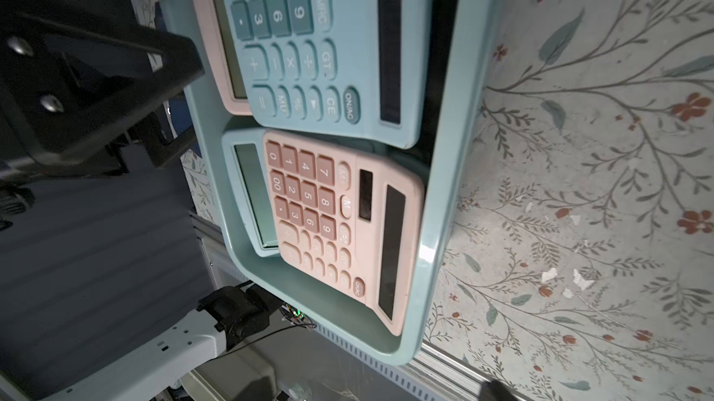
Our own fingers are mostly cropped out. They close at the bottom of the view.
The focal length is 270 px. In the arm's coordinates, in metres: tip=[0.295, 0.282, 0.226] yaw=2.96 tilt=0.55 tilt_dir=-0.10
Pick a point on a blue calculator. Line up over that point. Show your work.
Blue calculator: at (321, 62)
Going straight down, the gripper lands at: (503, 192)
Error right in the image: about -0.101 m
Error up in the image: about 0.097 m
Image right, in the arm's axes = (cos(yaw), sin(yaw)) = (cos(2.96), sin(2.96)) = (-0.984, 0.181)
Image up, in the arm's axes = (-sin(yaw), cos(yaw)) = (-0.181, -0.984)
Move = error right * image right + error up * image up = -0.101 * (-0.984, 0.181) + 0.097 * (-0.181, -0.984) = (0.082, -0.114) m
New position = tip + move = (0.295, 0.282) + (0.082, -0.114) = (0.377, 0.168) m
Distance to move = sqrt(0.082^2 + (-0.114)^2) = 0.140 m
Lined up already (within 0.02 m)? 0.140 >= 0.02, so no
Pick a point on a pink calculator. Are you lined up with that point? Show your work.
Pink calculator: at (338, 218)
Going straight down, the gripper lands at: (503, 192)
Error right in the image: about -0.098 m
Error up in the image: about 0.000 m
Image right, in the arm's axes = (cos(yaw), sin(yaw)) = (cos(2.96), sin(2.96)) = (-0.984, 0.181)
Image up, in the arm's axes = (-sin(yaw), cos(yaw)) = (-0.181, -0.984)
Move = error right * image right + error up * image up = -0.098 * (-0.984, 0.181) + 0.000 * (-0.181, -0.984) = (0.096, -0.018) m
New position = tip + move = (0.295, 0.282) + (0.096, -0.018) = (0.391, 0.264) m
Distance to move = sqrt(0.096^2 + (-0.018)^2) = 0.098 m
Lined up (within 0.02 m)? 0.098 >= 0.02, so no
